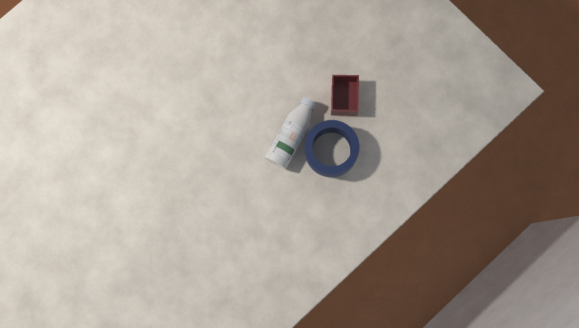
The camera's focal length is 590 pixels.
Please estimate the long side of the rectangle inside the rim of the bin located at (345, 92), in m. 0.068
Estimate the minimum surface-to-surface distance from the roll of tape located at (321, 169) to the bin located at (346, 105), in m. 0.021
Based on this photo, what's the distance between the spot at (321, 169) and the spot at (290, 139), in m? 0.083
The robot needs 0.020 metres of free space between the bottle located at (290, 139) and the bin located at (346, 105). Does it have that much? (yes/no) yes
